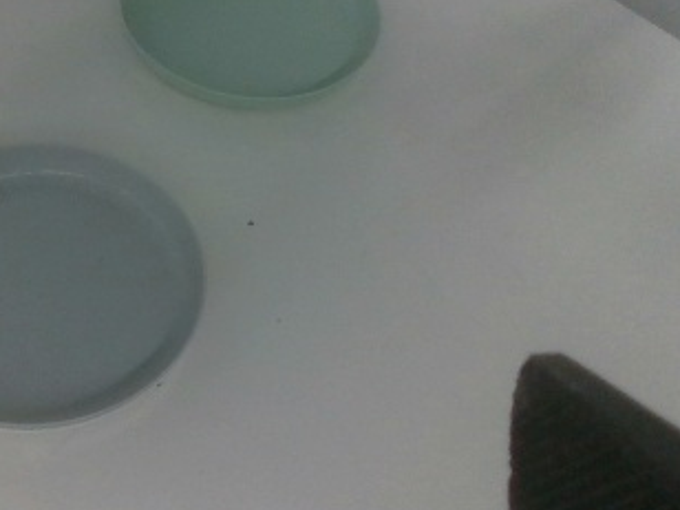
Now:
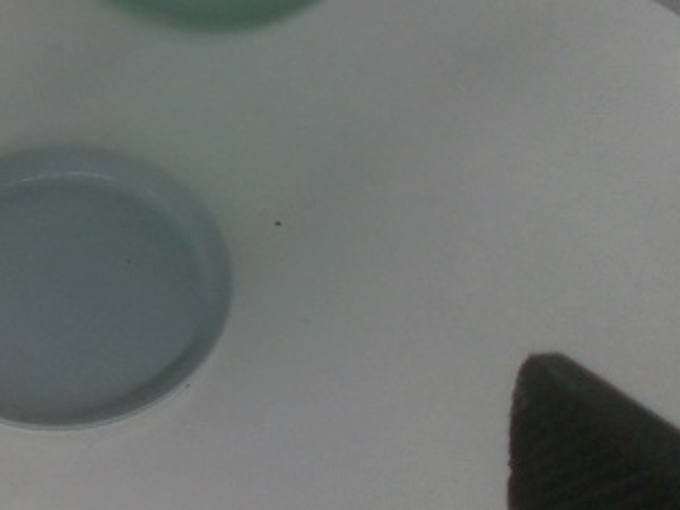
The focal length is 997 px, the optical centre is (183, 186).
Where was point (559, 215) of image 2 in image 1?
[529, 217]
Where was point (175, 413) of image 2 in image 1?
[147, 412]
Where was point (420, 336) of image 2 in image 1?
[391, 336]
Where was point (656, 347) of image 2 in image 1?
[623, 348]
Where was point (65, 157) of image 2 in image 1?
[39, 156]
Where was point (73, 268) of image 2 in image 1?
[46, 266]
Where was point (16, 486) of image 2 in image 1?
out of view
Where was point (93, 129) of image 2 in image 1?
[68, 127]
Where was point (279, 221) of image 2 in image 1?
[252, 221]
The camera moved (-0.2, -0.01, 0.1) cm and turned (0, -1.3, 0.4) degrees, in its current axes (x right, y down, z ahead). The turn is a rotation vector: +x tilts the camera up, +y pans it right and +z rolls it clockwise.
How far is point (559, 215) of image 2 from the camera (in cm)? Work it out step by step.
In image 1: (529, 217)
Lens distortion: small
With the camera's turn undone = (529, 217) rotated by (0, 1.3, -0.4) degrees = (555, 215)
Disparity in x = 555 - 559 = -4 px, too small to triangulate
Estimated depth ≈ 60.8 cm
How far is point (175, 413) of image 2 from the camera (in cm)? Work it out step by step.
In image 1: (147, 412)
Lens distortion: small
With the camera's turn undone = (147, 412) rotated by (0, 1.3, -0.4) degrees = (171, 412)
Disparity in x = 171 - 175 = -4 px, too small to triangulate
Estimated depth ≈ 51.7 cm
